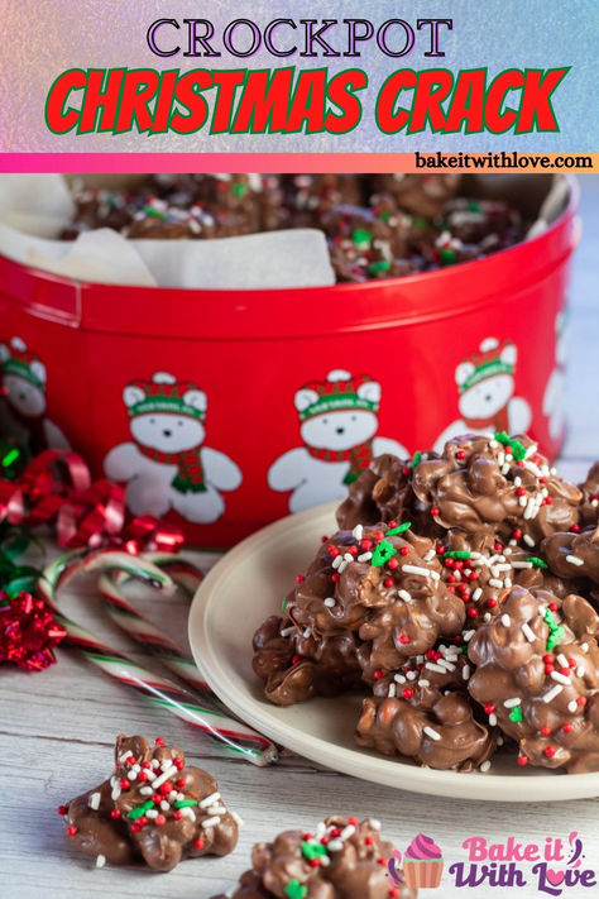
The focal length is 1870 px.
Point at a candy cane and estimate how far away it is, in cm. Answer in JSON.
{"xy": [134, 672], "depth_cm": 65.8}
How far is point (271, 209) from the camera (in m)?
0.825
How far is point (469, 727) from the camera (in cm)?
58.2
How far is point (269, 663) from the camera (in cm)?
62.1
